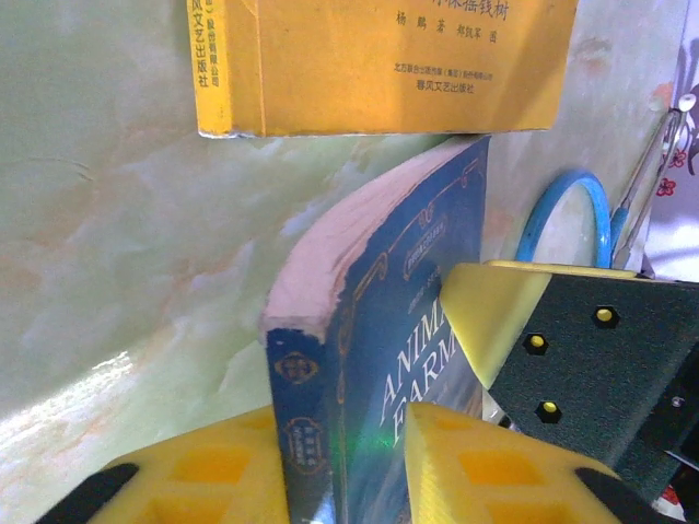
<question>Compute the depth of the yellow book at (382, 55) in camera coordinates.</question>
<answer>10.7 cm.</answer>
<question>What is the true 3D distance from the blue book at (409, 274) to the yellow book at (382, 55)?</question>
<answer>5.5 cm.</answer>
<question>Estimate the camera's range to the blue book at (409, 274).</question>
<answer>10.5 cm.</answer>
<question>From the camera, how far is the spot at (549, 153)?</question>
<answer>23.1 cm.</answer>
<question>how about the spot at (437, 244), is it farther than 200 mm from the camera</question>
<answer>No.</answer>
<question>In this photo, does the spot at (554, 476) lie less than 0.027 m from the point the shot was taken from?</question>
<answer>No.</answer>
